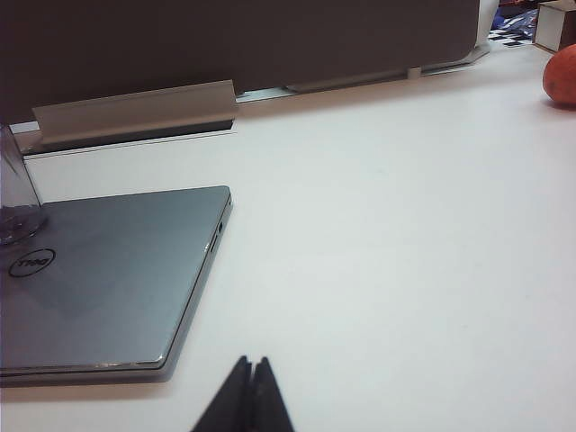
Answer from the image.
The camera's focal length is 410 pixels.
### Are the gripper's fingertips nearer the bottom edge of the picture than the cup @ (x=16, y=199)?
Yes.

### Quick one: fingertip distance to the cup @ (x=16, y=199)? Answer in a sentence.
Distance from the claw tips to the cup @ (x=16, y=199) is estimated at 39.1 cm.

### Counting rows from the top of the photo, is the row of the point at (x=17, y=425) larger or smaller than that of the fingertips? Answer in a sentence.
The row number is larger for the point at (x=17, y=425).

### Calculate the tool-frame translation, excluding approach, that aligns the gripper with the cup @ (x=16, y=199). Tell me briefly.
You'd move 25.9 cm to the left and 10.9 cm down.

